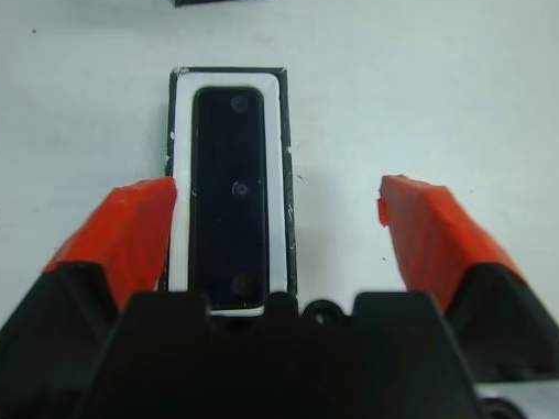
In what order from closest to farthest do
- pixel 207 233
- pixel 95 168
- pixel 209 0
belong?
1. pixel 207 233
2. pixel 95 168
3. pixel 209 0

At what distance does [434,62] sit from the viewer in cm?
18.1

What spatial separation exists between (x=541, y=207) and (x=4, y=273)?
246 millimetres

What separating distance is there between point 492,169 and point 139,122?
17.5 centimetres

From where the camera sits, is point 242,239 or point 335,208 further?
point 335,208

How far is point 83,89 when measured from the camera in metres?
0.157

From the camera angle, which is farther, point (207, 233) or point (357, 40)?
point (357, 40)

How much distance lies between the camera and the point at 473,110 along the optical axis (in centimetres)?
17.5

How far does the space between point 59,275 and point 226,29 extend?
153 millimetres

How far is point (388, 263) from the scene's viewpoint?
0.148 meters

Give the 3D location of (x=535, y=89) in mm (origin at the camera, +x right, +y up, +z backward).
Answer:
(141, 66, -182)

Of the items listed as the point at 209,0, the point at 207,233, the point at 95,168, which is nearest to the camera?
the point at 207,233

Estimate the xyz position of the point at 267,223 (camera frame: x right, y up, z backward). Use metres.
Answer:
(-0.005, -0.006, -0.128)

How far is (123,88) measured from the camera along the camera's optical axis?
160 millimetres

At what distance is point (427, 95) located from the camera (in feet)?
0.574

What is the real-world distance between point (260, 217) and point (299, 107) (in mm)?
69

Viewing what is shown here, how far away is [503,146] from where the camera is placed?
0.170 m

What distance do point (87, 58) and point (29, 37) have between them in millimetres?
32

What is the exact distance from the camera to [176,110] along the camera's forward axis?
13.7 centimetres

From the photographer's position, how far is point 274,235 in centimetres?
12.6

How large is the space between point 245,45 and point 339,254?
117 millimetres

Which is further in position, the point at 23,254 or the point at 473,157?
the point at 473,157

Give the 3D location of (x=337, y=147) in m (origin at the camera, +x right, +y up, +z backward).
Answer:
(0.028, 0.030, -0.162)
